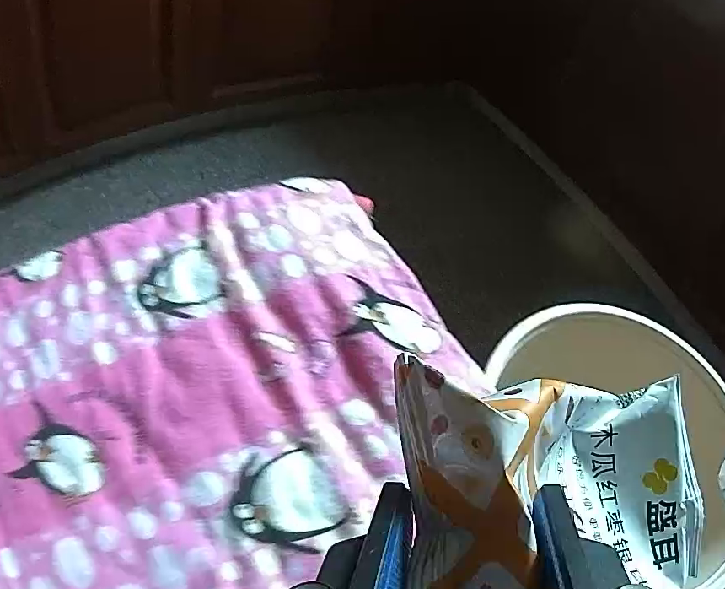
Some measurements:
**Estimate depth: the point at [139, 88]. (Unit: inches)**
I'd say 41.5 in.

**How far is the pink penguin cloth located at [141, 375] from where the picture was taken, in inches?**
Somewhere near 9.5 in.

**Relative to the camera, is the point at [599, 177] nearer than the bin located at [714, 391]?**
no

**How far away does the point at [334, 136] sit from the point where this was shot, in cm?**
About 130.9 cm.

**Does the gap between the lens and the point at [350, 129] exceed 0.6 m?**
yes

